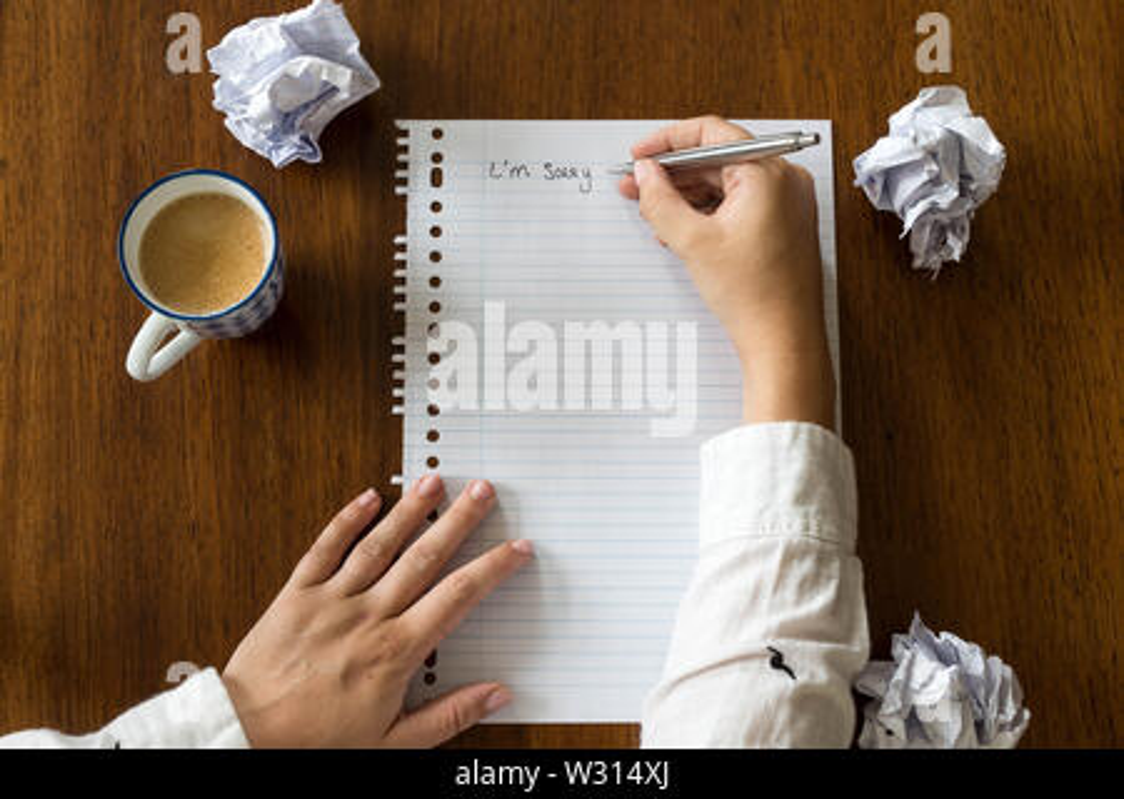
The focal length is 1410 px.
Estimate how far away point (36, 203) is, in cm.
70.8
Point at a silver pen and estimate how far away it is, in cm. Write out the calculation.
Location: (730, 153)
Edges: (610, 171), (818, 138)
Size in pixels = √((818 - 610)² + (171 - 138)²) = 211 px
Actual size ≈ 10.1 cm
Depth = focal length × actual size / size in pixels = 1410 × 10.1 / 211 = 67.5 cm
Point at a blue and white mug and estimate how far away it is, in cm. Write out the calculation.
Location: (181, 323)
Edges: (156, 378), (218, 173)
Size in pixels = √((218 - 156)² + (378 - 173)²) = 214 px
Actual size ≈ 10.0 cm
Depth = focal length × actual size / size in pixels = 1410 × 10.0 / 214 = 65.9 cm
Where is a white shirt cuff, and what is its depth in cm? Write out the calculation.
Location: (778, 485)
Edges: (703, 483), (855, 490)
Size in pixels = √((855 - 703)² + (490 - 483)²) = 152 px
Actual size ≈ 7.1 cm
Depth = focal length × actual size / size in pixels = 1410 × 7.1 / 152 = 65.9 cm
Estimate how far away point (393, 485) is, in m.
0.692
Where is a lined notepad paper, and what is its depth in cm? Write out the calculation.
Location: (595, 435)
Edges: (545, 126), (585, 720)
Size in pixels = √((585 - 545)² + (720 - 126)²) = 595 px
Actual size ≈ 29.4 cm
Depth = focal length × actual size / size in pixels = 1410 × 29.4 / 595 = 69.7 cm
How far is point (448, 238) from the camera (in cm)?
70.8
